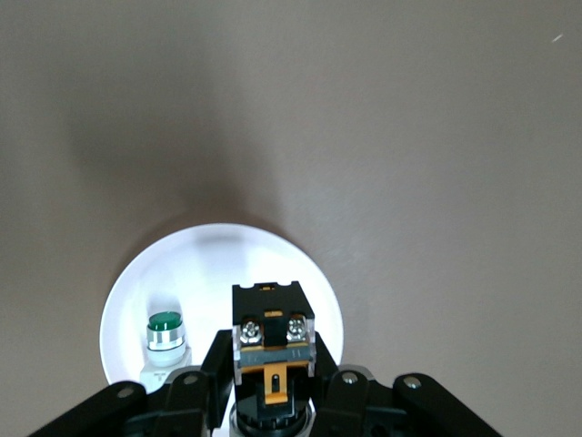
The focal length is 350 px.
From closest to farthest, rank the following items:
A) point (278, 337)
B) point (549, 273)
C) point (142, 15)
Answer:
point (278, 337) → point (142, 15) → point (549, 273)

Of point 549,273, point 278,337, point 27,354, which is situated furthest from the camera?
point 549,273

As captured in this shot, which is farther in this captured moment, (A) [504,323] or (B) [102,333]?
(A) [504,323]

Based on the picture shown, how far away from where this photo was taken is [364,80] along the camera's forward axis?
0.267m

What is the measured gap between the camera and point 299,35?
25.9 centimetres

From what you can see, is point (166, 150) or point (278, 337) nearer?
point (278, 337)

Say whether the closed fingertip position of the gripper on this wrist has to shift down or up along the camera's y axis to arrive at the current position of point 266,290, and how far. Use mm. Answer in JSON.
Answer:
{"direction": "up", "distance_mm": 31}

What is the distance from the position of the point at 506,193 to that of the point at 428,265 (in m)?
0.087

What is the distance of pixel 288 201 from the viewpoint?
10.79 inches

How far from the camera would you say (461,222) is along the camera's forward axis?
28.8 cm

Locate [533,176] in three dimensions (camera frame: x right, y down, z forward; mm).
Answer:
(199, -36, 288)

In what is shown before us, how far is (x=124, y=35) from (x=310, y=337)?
249mm

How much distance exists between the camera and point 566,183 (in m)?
0.291

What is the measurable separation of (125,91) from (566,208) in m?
0.364

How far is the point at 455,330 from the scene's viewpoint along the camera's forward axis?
0.300 metres

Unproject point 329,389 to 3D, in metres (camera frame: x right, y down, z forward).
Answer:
(0.011, 0.053, 0.110)

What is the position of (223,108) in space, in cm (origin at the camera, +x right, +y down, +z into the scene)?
(-5.2, -8.3, 26.1)

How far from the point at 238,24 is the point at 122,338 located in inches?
9.78

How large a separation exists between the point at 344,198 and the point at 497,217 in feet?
0.431

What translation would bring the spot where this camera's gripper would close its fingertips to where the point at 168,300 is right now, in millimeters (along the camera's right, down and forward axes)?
(-85, 2, 105)

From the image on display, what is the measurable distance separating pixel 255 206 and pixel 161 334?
0.114m

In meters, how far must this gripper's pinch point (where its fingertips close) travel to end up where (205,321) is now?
0.126

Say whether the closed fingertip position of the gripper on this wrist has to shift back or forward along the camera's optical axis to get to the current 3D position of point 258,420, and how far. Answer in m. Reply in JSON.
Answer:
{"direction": "back", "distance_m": 0.043}

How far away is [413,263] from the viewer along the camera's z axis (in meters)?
0.290

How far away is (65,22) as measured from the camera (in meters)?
0.245

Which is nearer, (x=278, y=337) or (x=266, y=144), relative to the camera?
(x=278, y=337)

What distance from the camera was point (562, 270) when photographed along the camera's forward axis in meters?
0.301
